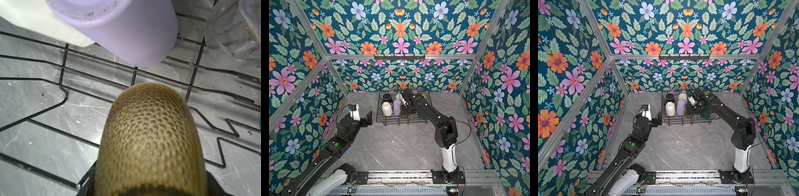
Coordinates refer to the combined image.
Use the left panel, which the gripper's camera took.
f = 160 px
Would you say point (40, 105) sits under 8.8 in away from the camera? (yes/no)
No.
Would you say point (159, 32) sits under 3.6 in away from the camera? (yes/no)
No.
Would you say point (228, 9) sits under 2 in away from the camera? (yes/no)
No.
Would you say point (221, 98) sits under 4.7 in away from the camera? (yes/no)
No.
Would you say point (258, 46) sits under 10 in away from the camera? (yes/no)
Yes.
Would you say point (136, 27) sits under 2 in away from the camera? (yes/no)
No.
